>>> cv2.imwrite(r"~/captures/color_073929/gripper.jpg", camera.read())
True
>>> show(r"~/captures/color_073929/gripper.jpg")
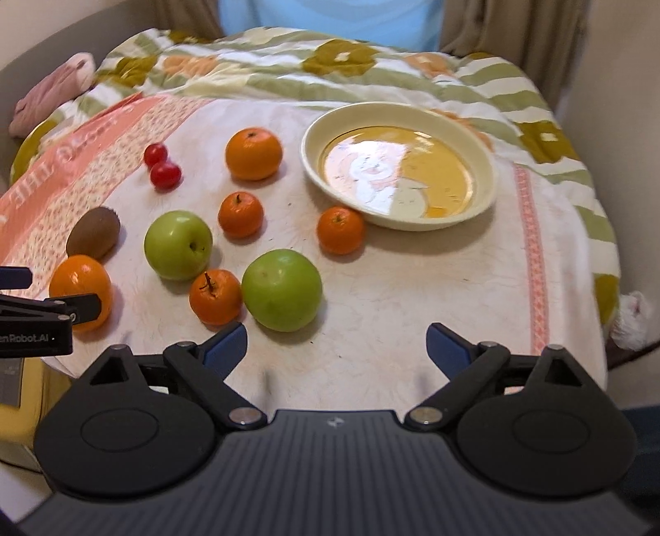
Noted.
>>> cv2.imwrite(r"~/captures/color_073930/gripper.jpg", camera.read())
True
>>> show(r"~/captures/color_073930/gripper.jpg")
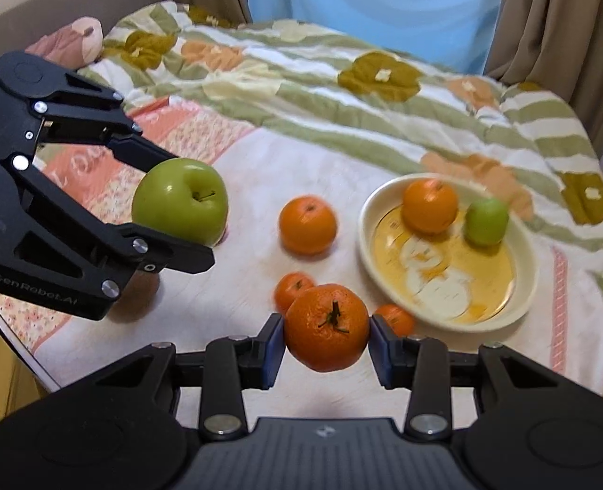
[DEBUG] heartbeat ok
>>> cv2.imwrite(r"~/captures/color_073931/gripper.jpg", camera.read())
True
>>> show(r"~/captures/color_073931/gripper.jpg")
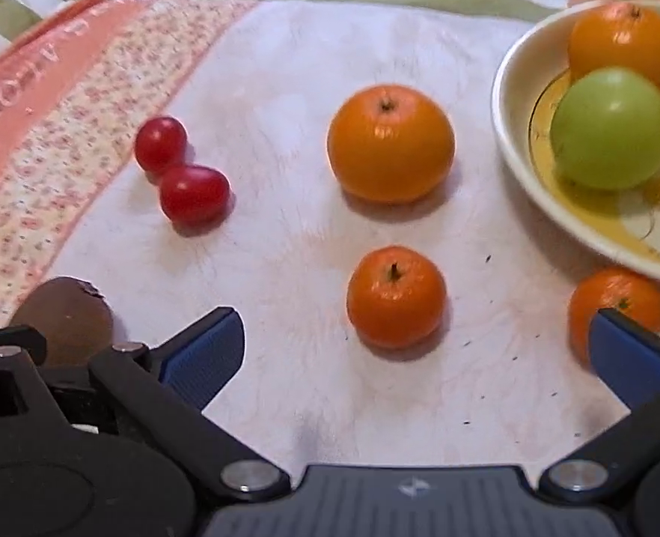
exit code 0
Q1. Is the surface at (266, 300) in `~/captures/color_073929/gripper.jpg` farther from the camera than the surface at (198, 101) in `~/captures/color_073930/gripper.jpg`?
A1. no

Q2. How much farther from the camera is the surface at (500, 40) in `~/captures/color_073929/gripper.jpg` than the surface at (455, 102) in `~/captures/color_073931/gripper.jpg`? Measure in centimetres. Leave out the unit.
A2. 56.5

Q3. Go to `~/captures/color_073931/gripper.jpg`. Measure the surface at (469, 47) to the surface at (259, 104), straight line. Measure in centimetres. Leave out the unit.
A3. 13.1

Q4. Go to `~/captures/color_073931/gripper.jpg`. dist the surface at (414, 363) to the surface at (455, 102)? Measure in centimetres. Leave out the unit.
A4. 14.9

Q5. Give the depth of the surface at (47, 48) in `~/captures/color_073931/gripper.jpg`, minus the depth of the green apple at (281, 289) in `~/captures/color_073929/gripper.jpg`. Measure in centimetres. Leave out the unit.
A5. 21.9

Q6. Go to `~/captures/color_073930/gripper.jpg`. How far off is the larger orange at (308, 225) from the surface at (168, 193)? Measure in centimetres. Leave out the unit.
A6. 17.9

